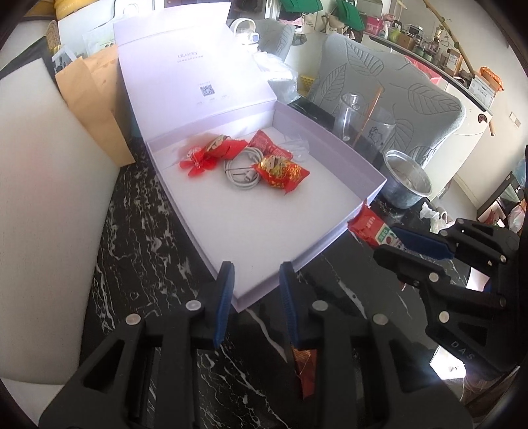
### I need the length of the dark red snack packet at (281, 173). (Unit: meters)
About 0.055 meters.

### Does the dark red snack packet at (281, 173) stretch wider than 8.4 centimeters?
No.

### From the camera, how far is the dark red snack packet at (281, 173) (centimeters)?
About 24.1 centimeters.

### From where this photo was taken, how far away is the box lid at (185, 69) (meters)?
About 0.245 meters.

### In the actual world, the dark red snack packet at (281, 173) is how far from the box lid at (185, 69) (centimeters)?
About 22.6 centimeters.

